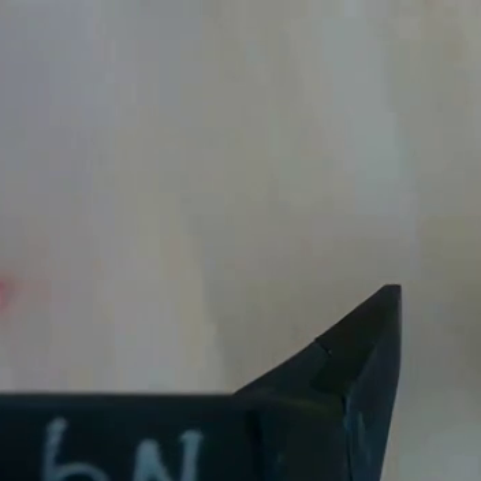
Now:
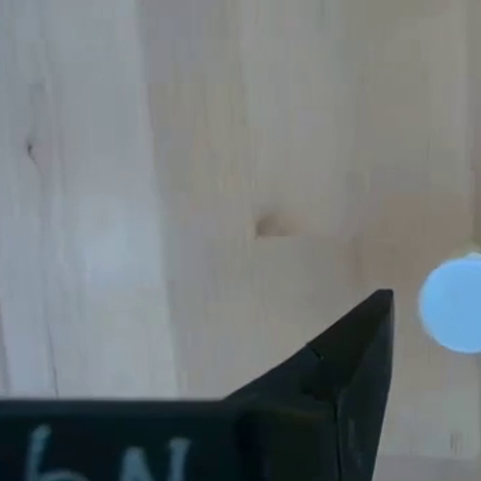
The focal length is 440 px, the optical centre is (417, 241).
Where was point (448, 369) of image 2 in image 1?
out of view
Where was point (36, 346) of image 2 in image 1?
out of view
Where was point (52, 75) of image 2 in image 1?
out of view
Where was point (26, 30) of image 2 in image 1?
out of view
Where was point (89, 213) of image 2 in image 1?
out of view
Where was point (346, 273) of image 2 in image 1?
out of view
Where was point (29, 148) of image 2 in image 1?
out of view
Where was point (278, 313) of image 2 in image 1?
out of view
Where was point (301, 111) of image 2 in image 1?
out of view
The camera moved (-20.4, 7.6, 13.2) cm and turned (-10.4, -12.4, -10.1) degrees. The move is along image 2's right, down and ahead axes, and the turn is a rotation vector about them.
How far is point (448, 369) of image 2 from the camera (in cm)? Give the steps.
Same point in image 1: out of view, so can't triangulate
Depth ~ 18.6 cm
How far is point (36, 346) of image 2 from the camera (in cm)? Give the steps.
Same point in image 1: out of view, so can't triangulate
Depth ~ 21.5 cm
